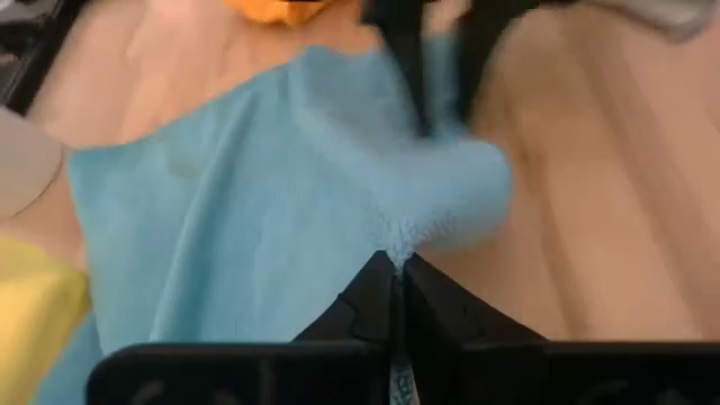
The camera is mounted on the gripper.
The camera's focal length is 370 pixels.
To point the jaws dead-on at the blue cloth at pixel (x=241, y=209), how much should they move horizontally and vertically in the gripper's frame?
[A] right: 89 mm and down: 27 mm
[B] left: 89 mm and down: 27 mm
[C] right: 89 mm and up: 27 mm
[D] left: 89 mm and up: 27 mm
[B] left: 89 mm and down: 27 mm

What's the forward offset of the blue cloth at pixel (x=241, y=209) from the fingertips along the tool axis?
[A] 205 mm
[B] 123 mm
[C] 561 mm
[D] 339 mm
[B] 123 mm

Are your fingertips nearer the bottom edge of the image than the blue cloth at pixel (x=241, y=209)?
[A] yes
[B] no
[A] yes

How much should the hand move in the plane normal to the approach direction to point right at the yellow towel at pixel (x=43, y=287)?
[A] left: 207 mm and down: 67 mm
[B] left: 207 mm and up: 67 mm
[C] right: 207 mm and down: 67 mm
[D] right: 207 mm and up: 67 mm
[A] left: 207 mm and down: 67 mm

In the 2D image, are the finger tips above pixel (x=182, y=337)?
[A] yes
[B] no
[A] yes

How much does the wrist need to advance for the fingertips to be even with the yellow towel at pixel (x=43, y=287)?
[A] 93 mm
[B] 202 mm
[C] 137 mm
[A] 93 mm

